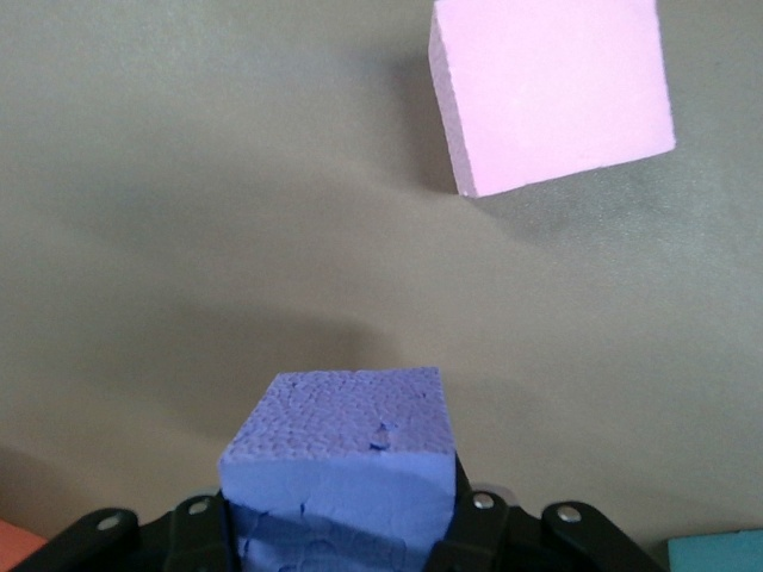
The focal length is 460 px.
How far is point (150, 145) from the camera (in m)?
0.205
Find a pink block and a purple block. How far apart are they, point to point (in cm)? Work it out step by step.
Pink block: pixel (552, 88), depth ≈ 13.7 cm
Purple block: pixel (337, 471), depth ≈ 11.2 cm
Offset across the image ≈ 12.1 cm
Depth offset = 13.7 − 11.2 = 2.5 cm
Distance = √(offset across the image² + depth offset²) = √(12.1² + 2.5²) = 12.4 cm
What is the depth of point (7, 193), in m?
0.214
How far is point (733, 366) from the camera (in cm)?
21.1
